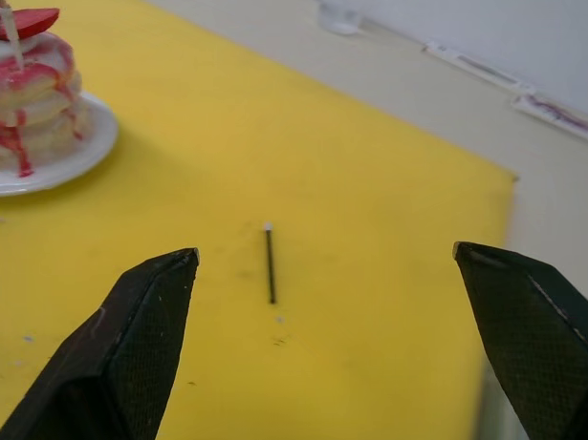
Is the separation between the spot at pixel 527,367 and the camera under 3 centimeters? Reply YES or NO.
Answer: NO
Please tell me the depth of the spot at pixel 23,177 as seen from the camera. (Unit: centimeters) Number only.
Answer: 21.4
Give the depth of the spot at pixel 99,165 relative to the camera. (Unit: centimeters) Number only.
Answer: 25.0
